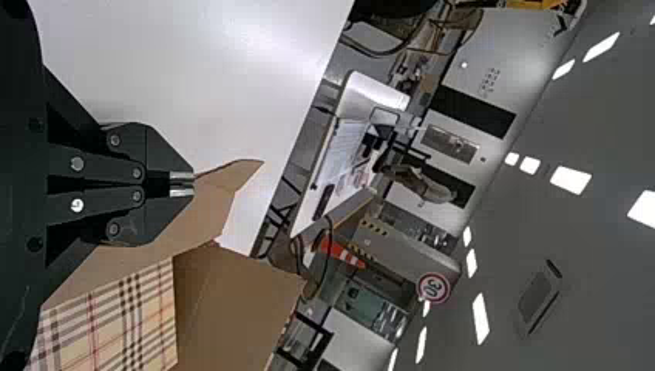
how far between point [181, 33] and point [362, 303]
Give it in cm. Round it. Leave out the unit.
1171

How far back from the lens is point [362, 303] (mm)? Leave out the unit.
11146

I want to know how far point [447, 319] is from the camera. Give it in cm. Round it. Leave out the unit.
693

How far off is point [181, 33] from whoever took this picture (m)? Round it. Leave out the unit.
0.26

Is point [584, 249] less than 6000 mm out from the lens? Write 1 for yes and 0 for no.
1

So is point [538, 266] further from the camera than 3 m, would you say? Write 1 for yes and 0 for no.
1

